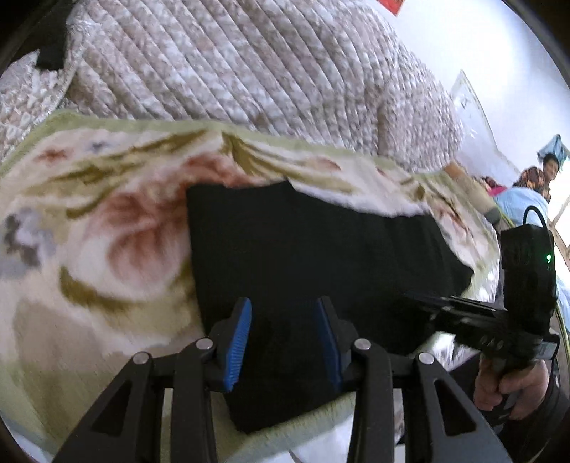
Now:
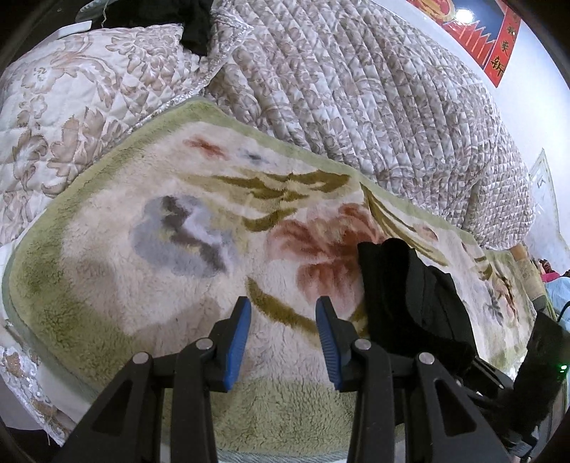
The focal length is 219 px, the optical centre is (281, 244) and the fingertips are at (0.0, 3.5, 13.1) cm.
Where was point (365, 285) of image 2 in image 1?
[192, 237]
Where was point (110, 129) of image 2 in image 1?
out of view
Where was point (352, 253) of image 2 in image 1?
[182, 204]
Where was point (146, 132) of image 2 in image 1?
[6, 164]
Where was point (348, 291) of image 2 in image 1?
[171, 250]
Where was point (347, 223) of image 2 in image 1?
[187, 175]
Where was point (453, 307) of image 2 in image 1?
[354, 238]
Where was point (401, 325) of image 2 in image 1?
[217, 273]
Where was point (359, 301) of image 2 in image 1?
[184, 259]
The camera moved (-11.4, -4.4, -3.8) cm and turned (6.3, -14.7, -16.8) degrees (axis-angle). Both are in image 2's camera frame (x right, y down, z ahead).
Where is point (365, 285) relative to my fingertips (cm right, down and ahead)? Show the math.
Match in image 1: (192, 237)
Lens distortion: too large to triangulate
Estimated depth ~ 21.2 cm
Right of the camera ~ 8.7 cm
Down from the camera ~ 4.3 cm
Offset = (right, down, depth) - fingertips = (8.7, 4.3, 21.2) - (0.0, 3.5, 13.1) = (8.7, 0.8, 8.1) cm
Between the fingers? no
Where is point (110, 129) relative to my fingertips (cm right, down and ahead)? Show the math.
Match in image 1: out of view, so can't triangulate
Estimated depth ~ 17.3 cm
Right of the camera ~ -20.4 cm
Down from the camera ~ -13.7 cm
Offset = (right, down, depth) - fingertips = (-20.4, -13.7, 17.3) - (0.0, 3.5, 13.1) = (-20.4, -17.2, 4.2) cm
Between the fingers? no
